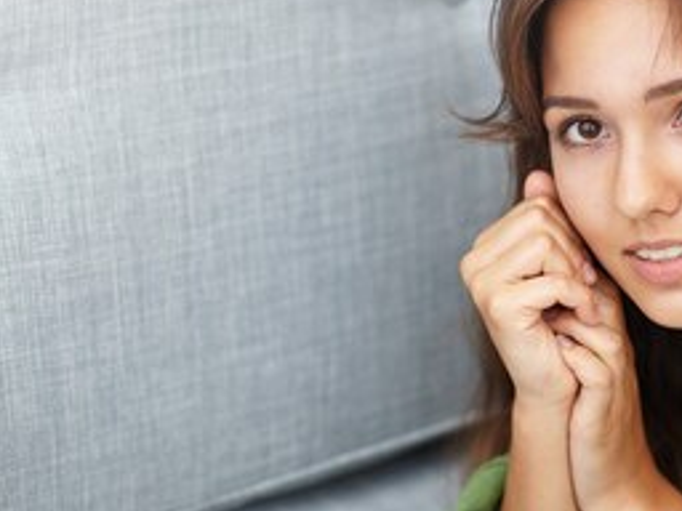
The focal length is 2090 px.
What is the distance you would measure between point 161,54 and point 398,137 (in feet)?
0.63

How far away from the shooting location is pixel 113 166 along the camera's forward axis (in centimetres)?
135

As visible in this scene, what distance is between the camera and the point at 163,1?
135cm

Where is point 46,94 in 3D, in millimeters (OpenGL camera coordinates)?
(-183, 101, -1326)

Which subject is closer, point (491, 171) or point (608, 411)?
point (608, 411)

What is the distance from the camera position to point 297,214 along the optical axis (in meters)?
1.43

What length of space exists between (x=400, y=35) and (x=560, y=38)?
0.24 meters

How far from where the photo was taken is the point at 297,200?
56.1 inches

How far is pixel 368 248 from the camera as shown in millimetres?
1466

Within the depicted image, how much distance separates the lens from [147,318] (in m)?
1.39

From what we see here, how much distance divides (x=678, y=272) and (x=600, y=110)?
0.10 m

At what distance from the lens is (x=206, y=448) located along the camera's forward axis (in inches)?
56.6

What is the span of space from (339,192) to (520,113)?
185 mm

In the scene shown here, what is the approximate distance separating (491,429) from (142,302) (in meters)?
0.25

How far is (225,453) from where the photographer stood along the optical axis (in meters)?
1.45

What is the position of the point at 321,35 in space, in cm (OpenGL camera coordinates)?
(-1, 15, -141)

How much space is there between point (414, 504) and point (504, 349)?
0.98 feet

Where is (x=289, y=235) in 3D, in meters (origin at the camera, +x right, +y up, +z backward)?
(-0.03, 0.01, -1.43)

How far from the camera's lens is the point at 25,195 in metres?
1.32
